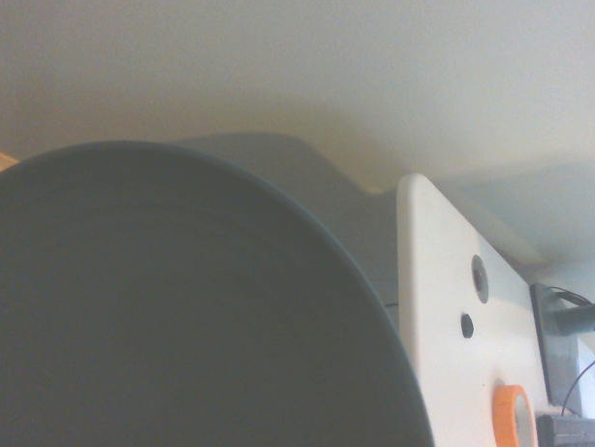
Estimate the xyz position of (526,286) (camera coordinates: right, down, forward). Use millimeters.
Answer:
(394, 109, 1015)

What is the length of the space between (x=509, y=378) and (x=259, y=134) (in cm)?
47.8

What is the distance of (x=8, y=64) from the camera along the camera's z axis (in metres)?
0.64

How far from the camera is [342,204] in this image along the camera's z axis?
0.93 metres

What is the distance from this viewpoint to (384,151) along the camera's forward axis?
781mm

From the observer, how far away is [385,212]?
3.122 ft

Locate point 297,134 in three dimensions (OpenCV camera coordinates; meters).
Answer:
(-0.001, -0.114, 0.748)

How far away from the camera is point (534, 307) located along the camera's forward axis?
3.340 feet

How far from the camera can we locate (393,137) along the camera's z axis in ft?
2.46

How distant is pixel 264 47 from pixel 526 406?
1.904ft

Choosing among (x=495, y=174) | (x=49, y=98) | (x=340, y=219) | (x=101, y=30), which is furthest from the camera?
(x=340, y=219)

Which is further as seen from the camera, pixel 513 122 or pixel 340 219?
pixel 340 219

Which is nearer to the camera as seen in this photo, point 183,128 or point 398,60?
point 398,60

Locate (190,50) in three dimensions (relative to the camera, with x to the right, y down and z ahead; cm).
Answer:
(-11.1, -17.9, 61.3)

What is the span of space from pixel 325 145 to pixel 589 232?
1.727 feet

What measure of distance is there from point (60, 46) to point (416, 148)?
440 mm

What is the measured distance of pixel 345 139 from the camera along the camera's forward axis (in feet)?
2.48

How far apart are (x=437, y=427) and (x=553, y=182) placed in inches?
17.35

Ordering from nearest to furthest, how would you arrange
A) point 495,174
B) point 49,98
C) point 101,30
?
1. point 101,30
2. point 49,98
3. point 495,174

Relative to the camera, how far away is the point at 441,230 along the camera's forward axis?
0.70 metres

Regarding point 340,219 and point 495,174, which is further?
point 340,219

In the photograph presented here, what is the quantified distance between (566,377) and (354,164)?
607 mm

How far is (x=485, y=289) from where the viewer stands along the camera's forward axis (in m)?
0.80
